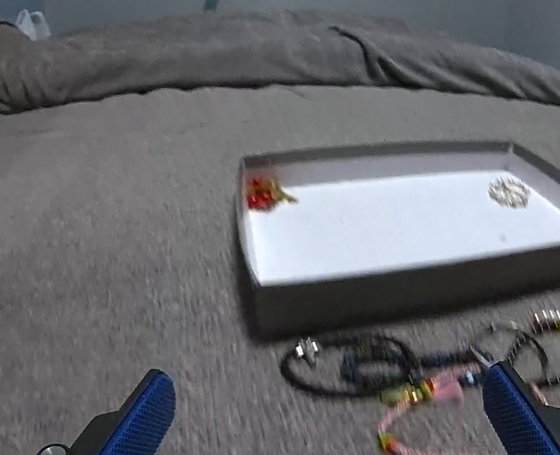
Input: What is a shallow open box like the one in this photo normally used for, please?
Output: It is normally used for holding and organising small items.
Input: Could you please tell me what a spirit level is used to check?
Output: A spirit level is used to check whether a surface is perfectly horizontal or vertical.
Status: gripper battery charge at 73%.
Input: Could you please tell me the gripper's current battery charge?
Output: The gripper's battery charge is at 73%.
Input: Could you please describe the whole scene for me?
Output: A shallow box with dark sides and a white inside rests on a grey fabric surface, holding a small red and gold item and a pale, ring-shaped one. Several bracelet-like pieces of jewellery, some dark and one pink with colourful beads, lie in front of it. Two blue-padded gripper fingers show at the bottom edge, and folded grey fabric lies in the background.
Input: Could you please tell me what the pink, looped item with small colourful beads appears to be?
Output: It appears to be a beaded bracelet or a similar piece of jewellery.
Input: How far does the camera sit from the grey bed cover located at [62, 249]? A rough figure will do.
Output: 286 mm
